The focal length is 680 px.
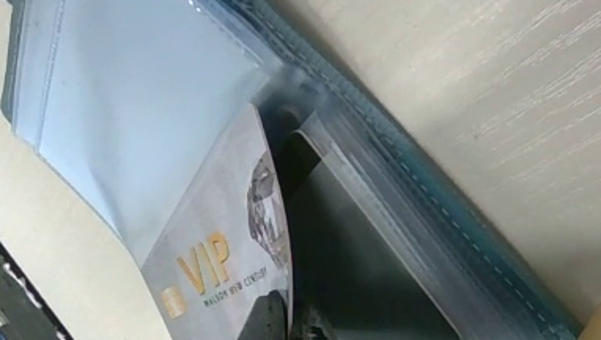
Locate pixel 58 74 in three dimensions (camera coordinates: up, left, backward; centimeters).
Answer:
(2.5, 6.4, -18.3)

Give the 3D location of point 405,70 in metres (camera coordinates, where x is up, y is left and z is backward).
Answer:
(0.018, -0.020, -0.129)

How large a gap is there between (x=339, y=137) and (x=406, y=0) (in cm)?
2.9

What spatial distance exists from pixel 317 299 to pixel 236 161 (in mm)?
36

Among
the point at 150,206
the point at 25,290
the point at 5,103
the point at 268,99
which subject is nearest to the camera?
the point at 268,99

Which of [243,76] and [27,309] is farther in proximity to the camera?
[27,309]

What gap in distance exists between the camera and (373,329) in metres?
0.146

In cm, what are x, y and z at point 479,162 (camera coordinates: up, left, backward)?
(0.1, -3.3, -12.7)

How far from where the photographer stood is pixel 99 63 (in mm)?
169

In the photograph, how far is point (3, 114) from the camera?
0.221m

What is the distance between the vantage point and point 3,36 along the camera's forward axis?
0.209 m

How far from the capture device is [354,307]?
14.7 centimetres

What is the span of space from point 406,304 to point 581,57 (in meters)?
0.059

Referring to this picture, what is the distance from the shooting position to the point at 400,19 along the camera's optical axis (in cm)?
12.5

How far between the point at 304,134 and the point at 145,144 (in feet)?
0.176

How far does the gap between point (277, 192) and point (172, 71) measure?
4.0 cm

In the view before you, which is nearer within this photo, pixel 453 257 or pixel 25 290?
pixel 453 257

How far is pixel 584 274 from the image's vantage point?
0.123 metres

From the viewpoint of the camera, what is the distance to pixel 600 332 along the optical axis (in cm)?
8.7

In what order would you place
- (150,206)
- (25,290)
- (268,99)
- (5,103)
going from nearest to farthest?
(268,99) → (150,206) → (5,103) → (25,290)

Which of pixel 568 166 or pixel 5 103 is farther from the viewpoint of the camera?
pixel 5 103

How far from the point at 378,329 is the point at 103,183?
3.70 inches

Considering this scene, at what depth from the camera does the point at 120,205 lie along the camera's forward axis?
0.195m
